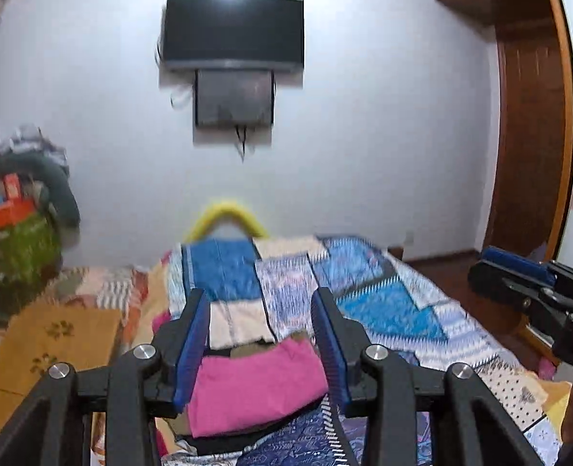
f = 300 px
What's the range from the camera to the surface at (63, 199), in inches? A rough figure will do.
I'd estimate 48in.

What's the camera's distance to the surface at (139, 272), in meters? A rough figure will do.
Roughly 0.97m from the viewpoint.

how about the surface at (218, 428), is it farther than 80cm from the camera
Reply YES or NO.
NO.

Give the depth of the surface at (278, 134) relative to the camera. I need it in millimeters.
Somewhere near 1550mm.

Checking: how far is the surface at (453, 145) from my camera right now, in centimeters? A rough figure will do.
Maybe 190cm.

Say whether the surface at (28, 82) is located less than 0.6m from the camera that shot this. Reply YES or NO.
NO.

